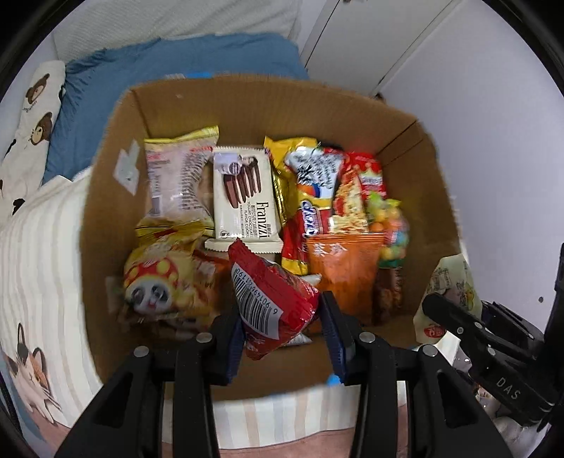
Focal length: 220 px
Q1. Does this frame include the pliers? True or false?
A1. false

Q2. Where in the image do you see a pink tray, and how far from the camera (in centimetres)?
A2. I don't see any pink tray in this image.

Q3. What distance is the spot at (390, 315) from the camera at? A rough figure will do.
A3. The depth of the spot at (390, 315) is 23 cm.

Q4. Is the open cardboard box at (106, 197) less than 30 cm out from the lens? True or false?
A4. true

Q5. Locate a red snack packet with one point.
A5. (271, 299)

